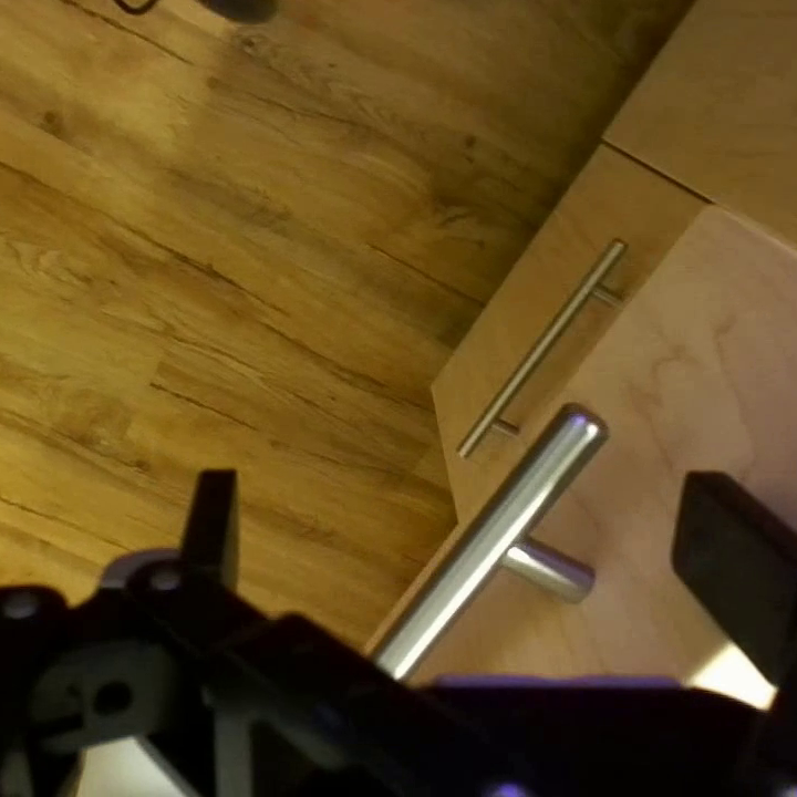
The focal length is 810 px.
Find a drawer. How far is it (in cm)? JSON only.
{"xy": [625, 206], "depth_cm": 67.4}
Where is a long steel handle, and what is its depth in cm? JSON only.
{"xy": [591, 289], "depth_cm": 60.3}
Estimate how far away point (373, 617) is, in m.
1.185
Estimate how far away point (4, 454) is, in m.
1.089
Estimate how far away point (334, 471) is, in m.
1.079
